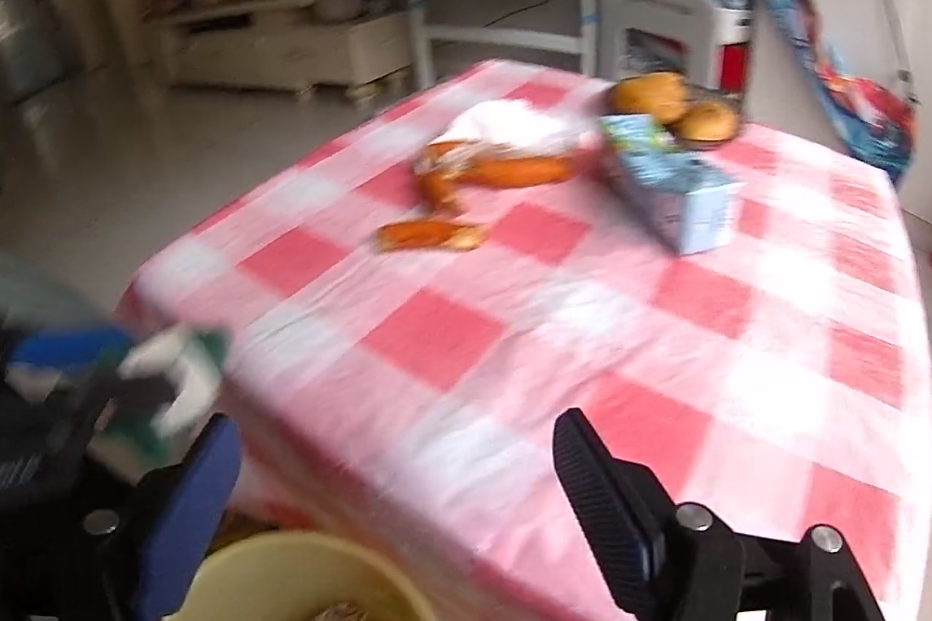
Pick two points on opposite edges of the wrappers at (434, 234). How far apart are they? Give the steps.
Physical size ≈ 6.8 cm
Opposite edges: (375, 234), (485, 234)
Apparent size = 485 - 375 = 110 px
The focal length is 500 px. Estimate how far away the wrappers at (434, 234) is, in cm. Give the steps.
Depth = focal length × physical size / apparent size = 500 × 6.8 / 110 = 30.9 cm
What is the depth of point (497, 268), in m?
0.289
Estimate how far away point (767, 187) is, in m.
0.322
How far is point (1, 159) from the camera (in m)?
2.343
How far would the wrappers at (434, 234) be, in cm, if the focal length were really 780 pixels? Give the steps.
Depth = focal length × physical size / apparent size = 780 × 6.8 / 110 = 48.2 cm
